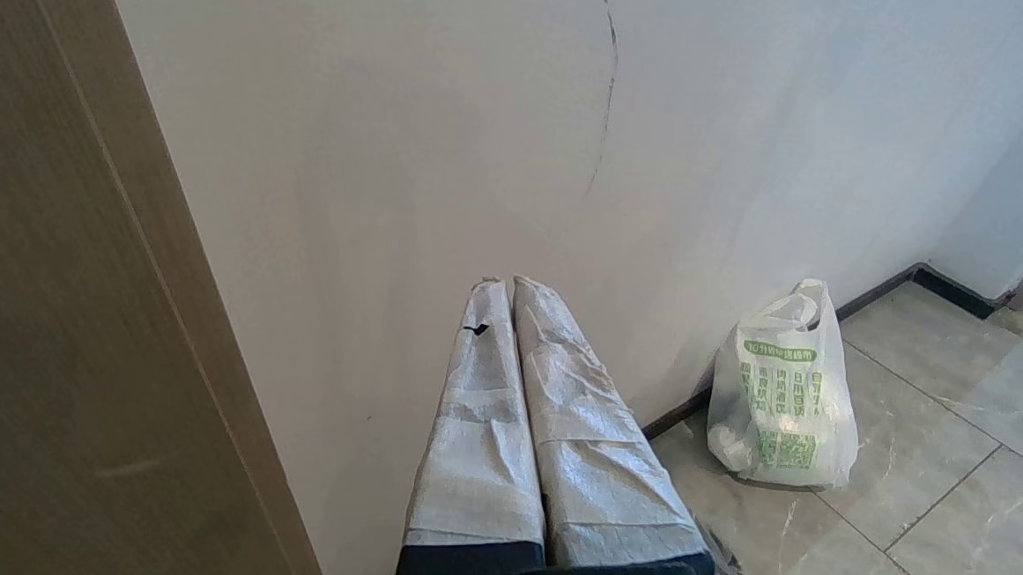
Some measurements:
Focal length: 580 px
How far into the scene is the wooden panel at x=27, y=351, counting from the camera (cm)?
18 centimeters
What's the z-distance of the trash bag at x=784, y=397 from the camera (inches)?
38 inches
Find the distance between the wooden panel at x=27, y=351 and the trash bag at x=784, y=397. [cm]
106 centimeters
